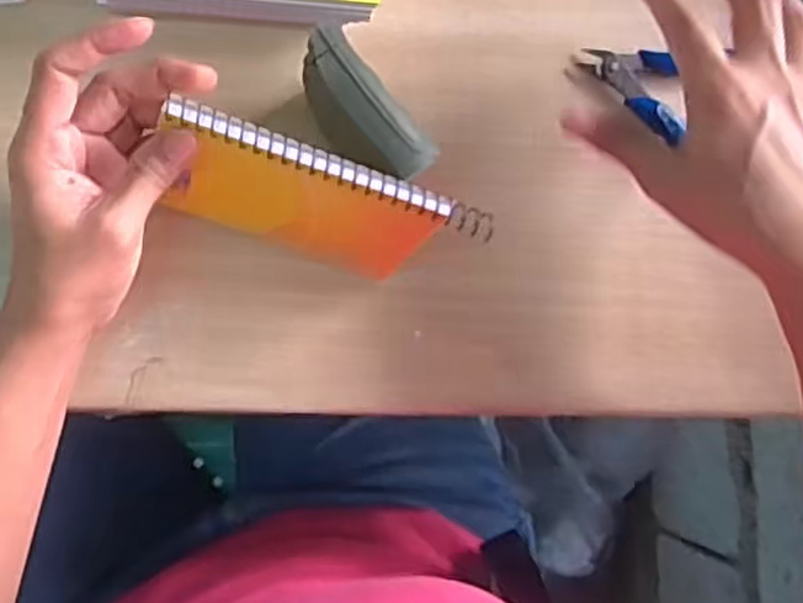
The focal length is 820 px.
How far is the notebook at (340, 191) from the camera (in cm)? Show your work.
Edge pixels: (160, 114), (489, 238)
Real span: about 16.0 cm
Span in the image = sqrt((489 - 160)^2 + (238 - 114)^2) = 352 px
Depth = focal length * real span / span in the image = 820 * 16.0 / 352 = 37.3 cm
